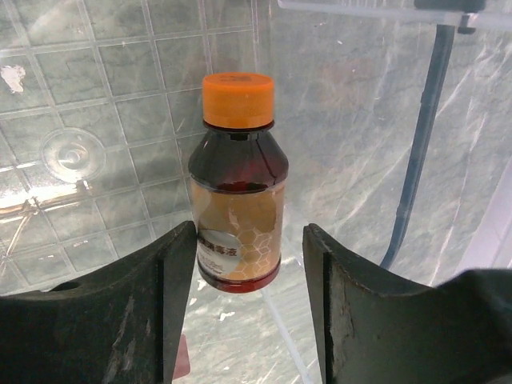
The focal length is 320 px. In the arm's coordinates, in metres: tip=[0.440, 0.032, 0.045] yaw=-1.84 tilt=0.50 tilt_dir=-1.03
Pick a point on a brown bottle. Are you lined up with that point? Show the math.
Brown bottle: at (237, 164)
Where the gripper would land: (255, 225)
Gap right in the picture: about -0.012 m
Gap up in the picture: about 0.039 m
Picture right, in the arm's axes = (cos(yaw), sin(yaw)) = (cos(-1.84), sin(-1.84)) = (-0.266, -0.964)
Picture up, in the arm's axes = (-sin(yaw), cos(yaw)) = (0.964, -0.266)
Move = gap right * picture right + gap up * picture up = -0.012 * (-0.266, -0.964) + 0.039 * (0.964, -0.266) = (0.041, 0.001) m
New position = tip + move = (0.440, 0.032) + (0.041, 0.001) = (0.481, 0.033) m
Distance to move = sqrt(0.041^2 + 0.001^2) = 0.041 m
Lined up (within 0.02 m)? 0.041 >= 0.02, so no
